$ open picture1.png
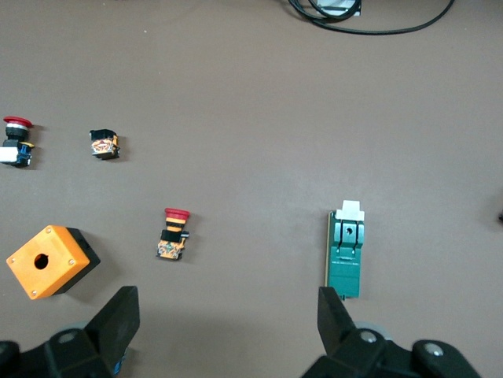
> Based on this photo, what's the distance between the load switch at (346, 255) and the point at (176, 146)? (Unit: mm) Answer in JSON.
{"value_mm": 318}
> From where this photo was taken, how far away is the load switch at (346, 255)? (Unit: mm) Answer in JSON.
{"value_mm": 430}
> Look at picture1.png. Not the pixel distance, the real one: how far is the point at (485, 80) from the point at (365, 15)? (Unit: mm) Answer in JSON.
{"value_mm": 228}
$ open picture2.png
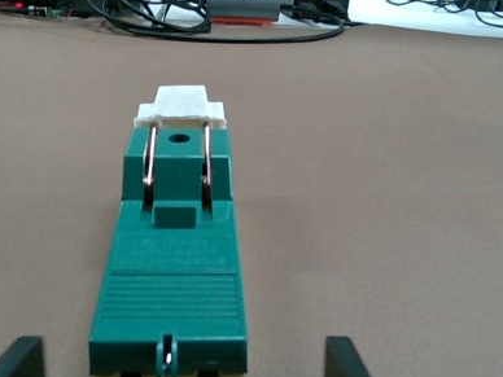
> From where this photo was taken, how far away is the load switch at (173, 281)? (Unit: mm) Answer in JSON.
{"value_mm": 153}
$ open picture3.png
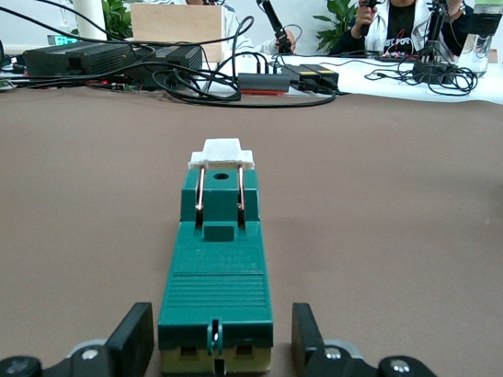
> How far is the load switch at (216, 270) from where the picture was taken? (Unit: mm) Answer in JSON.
{"value_mm": 155}
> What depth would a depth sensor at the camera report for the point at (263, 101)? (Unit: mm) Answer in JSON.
{"value_mm": 568}
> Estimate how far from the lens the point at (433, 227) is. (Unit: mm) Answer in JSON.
{"value_mm": 249}
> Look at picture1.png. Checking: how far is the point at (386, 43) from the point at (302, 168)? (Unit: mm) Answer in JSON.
{"value_mm": 269}
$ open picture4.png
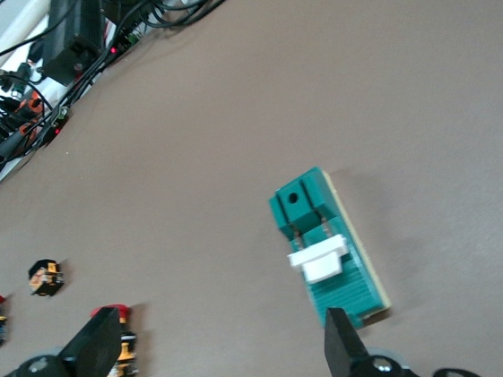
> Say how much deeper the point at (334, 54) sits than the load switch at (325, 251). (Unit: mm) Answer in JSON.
{"value_mm": 116}
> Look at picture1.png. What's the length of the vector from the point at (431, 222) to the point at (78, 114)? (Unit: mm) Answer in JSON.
{"value_mm": 613}
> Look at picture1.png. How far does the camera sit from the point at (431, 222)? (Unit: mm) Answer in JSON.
{"value_mm": 463}
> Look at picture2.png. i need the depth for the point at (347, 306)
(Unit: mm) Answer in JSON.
{"value_mm": 193}
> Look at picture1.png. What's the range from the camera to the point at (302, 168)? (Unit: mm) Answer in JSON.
{"value_mm": 491}
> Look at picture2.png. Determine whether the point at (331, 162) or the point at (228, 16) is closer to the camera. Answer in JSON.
{"value": "point at (331, 162)"}
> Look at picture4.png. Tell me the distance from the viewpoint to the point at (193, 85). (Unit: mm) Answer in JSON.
{"value_mm": 461}
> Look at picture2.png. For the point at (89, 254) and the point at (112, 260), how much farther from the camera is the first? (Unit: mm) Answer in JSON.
{"value_mm": 49}
